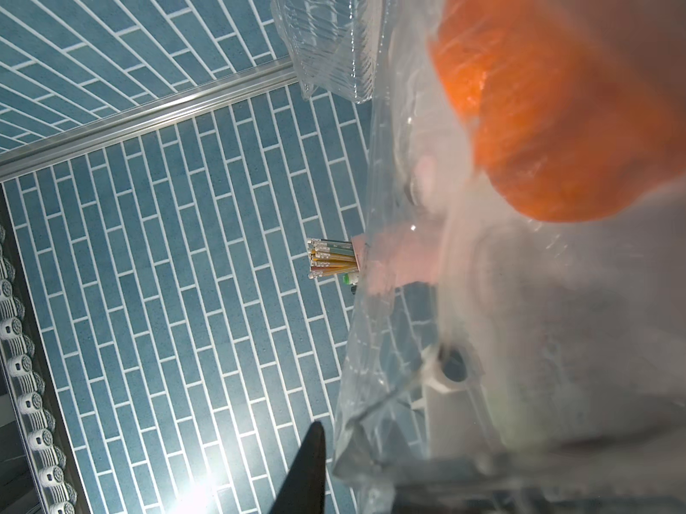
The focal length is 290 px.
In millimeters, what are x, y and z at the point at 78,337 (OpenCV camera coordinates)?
(-570, 162, 620)

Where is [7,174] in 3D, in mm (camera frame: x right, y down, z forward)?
(-707, -162, 617)

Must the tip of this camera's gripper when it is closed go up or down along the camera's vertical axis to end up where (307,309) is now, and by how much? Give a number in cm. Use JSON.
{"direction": "down", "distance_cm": 4.7}

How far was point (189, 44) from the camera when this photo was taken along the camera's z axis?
0.479 m

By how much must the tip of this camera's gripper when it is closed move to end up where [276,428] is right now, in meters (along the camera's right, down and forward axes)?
(-0.140, 0.280, 0.501)

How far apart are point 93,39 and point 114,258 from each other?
37.3 centimetres

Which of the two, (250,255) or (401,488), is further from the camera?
(250,255)

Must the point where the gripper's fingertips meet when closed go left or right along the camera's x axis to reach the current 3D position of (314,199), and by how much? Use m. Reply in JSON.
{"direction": "left", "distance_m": 0.057}

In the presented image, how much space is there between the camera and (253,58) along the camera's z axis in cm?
54.7

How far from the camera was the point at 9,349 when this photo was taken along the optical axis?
2.070ft

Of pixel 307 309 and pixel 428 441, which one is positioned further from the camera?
pixel 307 309

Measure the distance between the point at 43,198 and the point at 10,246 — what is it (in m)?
0.124

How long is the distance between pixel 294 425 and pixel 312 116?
0.593m

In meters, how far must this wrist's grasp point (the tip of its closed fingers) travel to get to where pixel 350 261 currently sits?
0.313

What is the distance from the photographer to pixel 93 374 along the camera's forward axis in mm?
618

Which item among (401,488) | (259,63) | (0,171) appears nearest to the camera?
(401,488)

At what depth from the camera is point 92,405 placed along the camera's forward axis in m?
0.618

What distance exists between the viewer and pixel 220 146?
60.3 centimetres

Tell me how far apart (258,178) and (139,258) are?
298 millimetres

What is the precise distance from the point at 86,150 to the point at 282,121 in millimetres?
417

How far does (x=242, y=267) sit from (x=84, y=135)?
1.324 ft

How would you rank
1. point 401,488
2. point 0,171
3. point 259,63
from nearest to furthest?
point 401,488
point 259,63
point 0,171

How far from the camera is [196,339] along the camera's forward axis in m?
0.604

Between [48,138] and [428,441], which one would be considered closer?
[428,441]

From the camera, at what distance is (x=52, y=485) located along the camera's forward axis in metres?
0.620

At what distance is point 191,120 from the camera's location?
606mm

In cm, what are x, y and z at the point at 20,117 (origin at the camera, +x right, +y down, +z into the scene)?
(-57.1, -23.1, 52.2)
